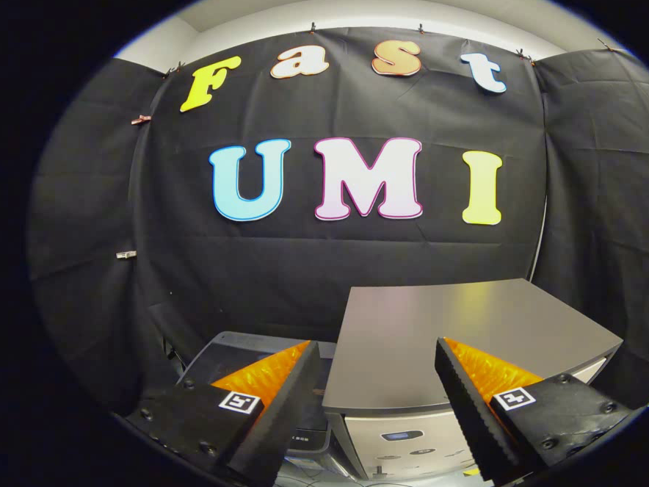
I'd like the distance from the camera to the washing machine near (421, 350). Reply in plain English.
Close to 233 mm.

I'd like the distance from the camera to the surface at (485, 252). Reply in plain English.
Close to 735 mm.

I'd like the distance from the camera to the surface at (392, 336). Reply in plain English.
Close to 272 mm.

